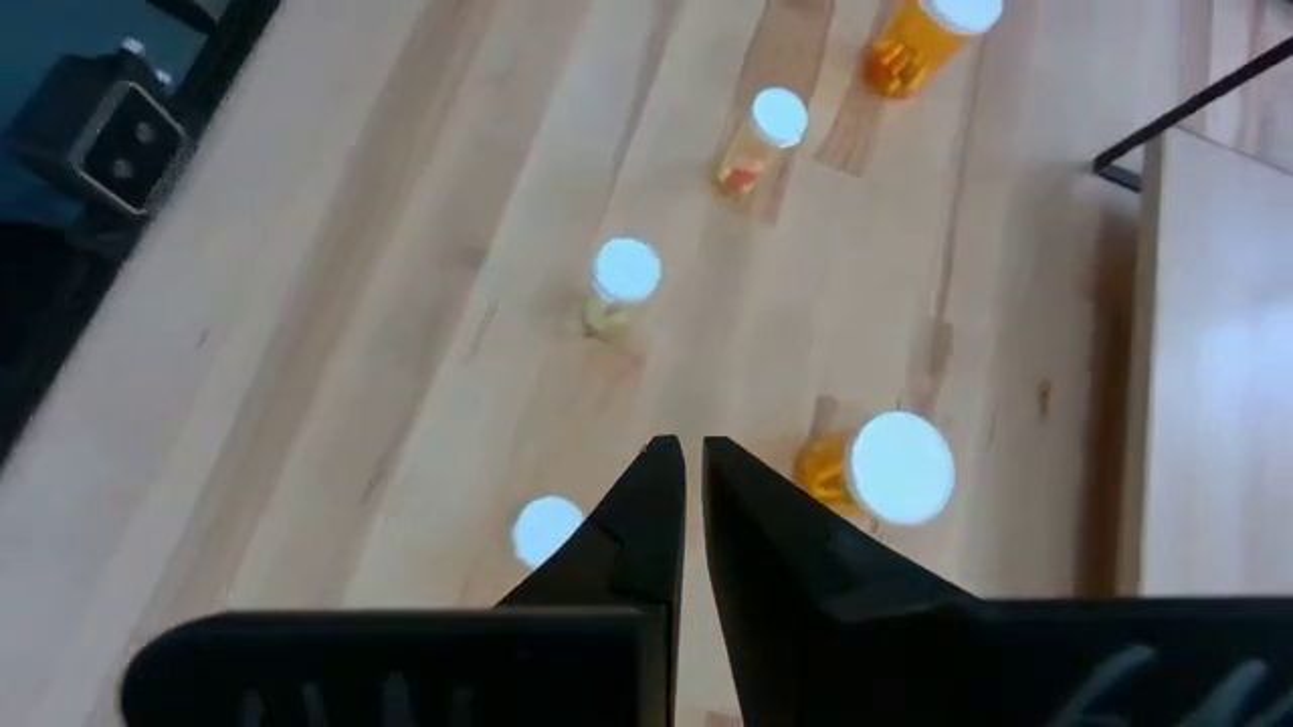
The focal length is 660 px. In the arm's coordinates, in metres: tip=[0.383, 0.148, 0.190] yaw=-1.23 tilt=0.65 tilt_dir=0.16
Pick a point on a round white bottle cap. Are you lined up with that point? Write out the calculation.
Round white bottle cap: at (627, 263)
Where the gripper would land if lowered straight down: (604, 518)
Error right in the picture: about 0.001 m
Error up in the picture: about 0.096 m
Picture right, in the arm's axes = (cos(yaw), sin(yaw)) = (cos(-1.23), sin(-1.23)) = (0.334, -0.942)
Picture up, in the arm's axes = (-sin(yaw), cos(yaw)) = (0.942, 0.334)
Move = error right * picture right + error up * picture up = 0.001 * (0.334, -0.942) + 0.096 * (0.942, 0.334) = (0.091, 0.031) m
Target = tip + move = (0.383, 0.148) + (0.091, 0.031) = (0.474, 0.179) m
Length of the move = sqrt(0.091^2 + 0.031^2) = 0.096 m
Lined up (within 0.02 m)? 0.096 >= 0.02, so no
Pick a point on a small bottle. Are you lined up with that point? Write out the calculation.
Small bottle: at (770, 132)
Where the gripper would land if lowered straight down: (604, 518)
Error right in the picture: about 0.064 m
Error up in the picture: about 0.165 m
Picture right, in the arm's axes = (cos(yaw), sin(yaw)) = (cos(-1.23), sin(-1.23)) = (0.334, -0.942)
Picture up, in the arm's axes = (-sin(yaw), cos(yaw)) = (0.942, 0.334)
Move = error right * picture right + error up * picture up = 0.064 * (0.334, -0.942) + 0.165 * (0.942, 0.334) = (0.177, -0.005) m
Target = tip + move = (0.383, 0.148) + (0.177, -0.005) = (0.560, 0.143) m
Length of the move = sqrt(0.177^2 + (-0.005)^2) = 0.177 m
Lined up (within 0.02 m)? 0.177 >= 0.02, so no
